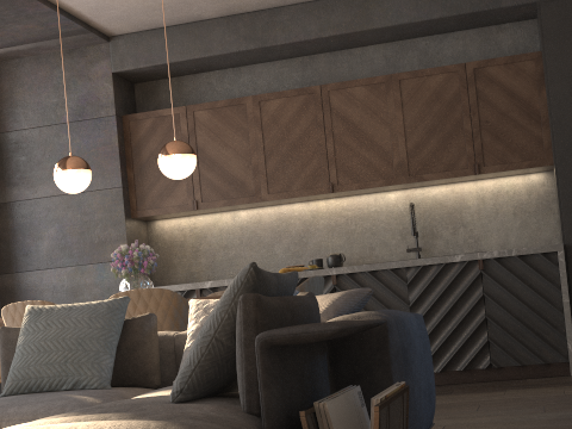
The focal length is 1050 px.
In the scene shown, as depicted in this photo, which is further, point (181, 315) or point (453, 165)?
point (453, 165)

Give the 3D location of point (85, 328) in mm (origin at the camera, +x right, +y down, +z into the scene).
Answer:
(-887, 503, 4599)

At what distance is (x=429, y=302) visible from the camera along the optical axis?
25.9 feet

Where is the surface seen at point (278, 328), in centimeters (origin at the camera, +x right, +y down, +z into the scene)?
(-2, 34, 309)

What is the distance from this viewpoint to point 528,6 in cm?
805

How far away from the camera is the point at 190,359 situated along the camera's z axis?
126 inches

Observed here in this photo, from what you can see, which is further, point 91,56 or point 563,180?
point 91,56

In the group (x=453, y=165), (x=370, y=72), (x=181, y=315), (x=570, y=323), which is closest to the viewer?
(x=181, y=315)

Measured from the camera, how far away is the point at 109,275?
28.2 ft

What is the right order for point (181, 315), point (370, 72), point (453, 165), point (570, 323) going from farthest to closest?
1. point (370, 72)
2. point (453, 165)
3. point (570, 323)
4. point (181, 315)

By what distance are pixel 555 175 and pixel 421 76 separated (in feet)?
4.23

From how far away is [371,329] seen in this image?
3.71 meters

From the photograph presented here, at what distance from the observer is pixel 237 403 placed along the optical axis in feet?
10.4

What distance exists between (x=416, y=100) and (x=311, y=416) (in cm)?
561

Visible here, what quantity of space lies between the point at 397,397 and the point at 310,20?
18.4ft

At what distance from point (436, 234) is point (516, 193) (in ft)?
2.27

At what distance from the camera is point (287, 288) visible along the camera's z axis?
349 cm

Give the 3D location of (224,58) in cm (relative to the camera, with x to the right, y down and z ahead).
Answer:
(-50, -126, 866)

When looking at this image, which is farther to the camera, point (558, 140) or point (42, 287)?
point (42, 287)

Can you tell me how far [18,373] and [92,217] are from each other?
418 centimetres

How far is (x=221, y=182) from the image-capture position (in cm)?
857

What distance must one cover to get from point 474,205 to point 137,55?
2987 millimetres

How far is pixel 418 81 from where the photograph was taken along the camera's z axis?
825 centimetres
